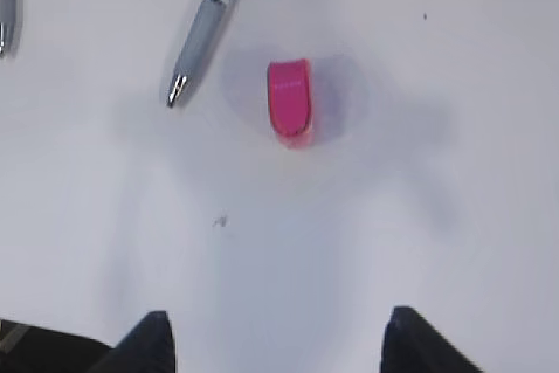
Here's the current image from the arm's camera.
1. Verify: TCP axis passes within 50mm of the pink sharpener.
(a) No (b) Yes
b
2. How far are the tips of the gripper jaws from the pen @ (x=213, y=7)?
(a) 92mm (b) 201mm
b
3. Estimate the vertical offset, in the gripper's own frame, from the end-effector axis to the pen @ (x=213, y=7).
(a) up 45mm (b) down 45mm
a
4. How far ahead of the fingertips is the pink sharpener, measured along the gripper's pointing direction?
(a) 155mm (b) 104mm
a
